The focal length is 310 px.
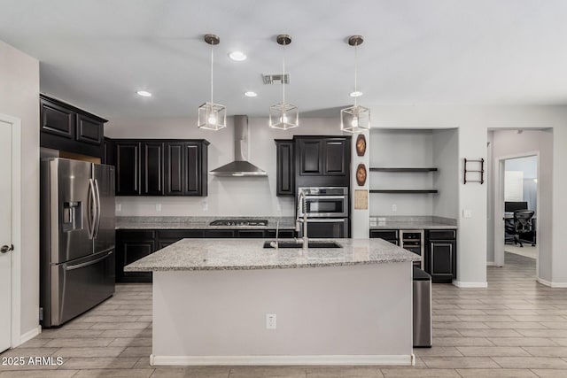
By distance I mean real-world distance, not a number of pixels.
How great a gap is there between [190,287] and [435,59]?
3.08 meters

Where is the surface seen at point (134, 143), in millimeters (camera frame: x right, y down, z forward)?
(-2382, -721, 5016)

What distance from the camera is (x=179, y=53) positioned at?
294 cm

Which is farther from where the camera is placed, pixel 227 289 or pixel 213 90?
pixel 213 90

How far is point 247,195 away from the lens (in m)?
5.46

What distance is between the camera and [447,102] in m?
4.52

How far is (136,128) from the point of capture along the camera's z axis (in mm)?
5469

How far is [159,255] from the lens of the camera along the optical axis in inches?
99.0

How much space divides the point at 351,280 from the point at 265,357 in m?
0.93

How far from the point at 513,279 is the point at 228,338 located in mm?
4898

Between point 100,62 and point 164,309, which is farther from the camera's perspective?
point 100,62

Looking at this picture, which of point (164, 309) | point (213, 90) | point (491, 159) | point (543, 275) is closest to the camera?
point (164, 309)

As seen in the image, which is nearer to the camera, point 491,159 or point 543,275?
point 543,275

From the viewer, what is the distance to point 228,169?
500cm

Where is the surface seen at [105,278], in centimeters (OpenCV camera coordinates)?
(-224, 113, 397)

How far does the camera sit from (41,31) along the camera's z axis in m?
2.54

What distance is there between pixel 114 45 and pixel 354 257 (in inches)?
108

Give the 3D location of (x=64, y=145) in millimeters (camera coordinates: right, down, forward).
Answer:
(-2431, -481, 3484)

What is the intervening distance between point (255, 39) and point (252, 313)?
89.7 inches

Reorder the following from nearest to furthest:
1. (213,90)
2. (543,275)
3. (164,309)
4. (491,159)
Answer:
(164,309) < (213,90) < (543,275) < (491,159)

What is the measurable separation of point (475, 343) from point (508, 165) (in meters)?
9.93

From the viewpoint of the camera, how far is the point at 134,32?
101 inches

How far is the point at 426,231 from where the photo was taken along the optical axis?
472cm
